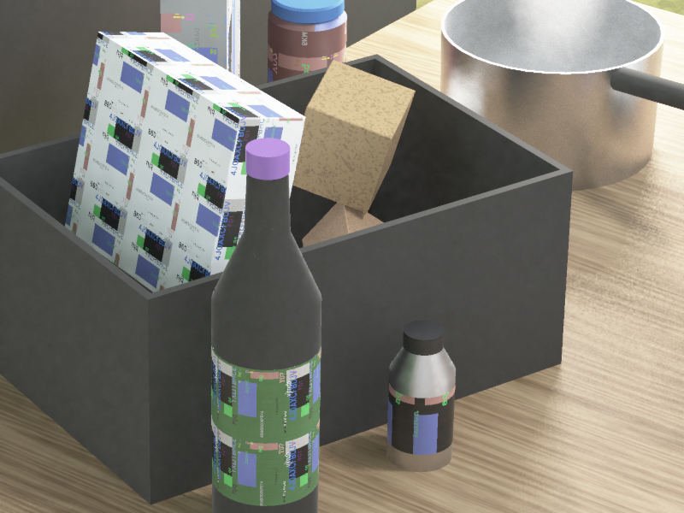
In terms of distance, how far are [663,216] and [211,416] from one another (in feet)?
1.921

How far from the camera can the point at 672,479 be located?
220.5 centimetres

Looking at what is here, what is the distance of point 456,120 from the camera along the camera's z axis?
2.377 meters

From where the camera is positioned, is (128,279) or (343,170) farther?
(343,170)

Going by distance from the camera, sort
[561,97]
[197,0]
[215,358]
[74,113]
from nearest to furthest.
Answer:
[215,358], [197,0], [561,97], [74,113]

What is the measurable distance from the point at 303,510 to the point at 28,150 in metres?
0.384

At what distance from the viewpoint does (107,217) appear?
88.71 inches

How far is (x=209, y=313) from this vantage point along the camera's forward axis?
6.953 feet

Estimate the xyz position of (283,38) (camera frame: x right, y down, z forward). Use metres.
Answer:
(-0.053, -0.197, 2.687)

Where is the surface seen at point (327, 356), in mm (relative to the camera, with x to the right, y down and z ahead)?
(-11, 74, 2203)

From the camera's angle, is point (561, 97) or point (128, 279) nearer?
point (128, 279)

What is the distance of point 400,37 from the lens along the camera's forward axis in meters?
2.917

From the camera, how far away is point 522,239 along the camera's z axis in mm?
2273

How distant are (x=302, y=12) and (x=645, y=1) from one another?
2416mm

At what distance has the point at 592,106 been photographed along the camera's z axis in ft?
8.492

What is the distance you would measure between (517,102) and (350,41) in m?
0.544

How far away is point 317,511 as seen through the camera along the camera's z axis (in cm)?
213.1

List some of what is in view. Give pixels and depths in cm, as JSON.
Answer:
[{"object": "pot", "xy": [563, 106], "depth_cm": 258.3}]
